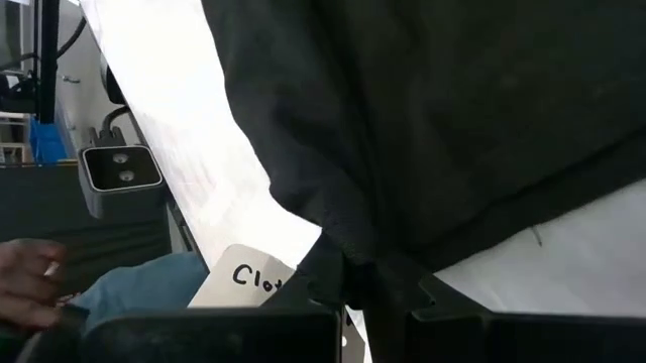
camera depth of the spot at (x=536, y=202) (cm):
9
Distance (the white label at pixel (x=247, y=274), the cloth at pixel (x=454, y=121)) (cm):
9
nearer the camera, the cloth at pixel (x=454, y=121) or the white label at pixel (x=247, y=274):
cloth
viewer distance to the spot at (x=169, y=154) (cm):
23
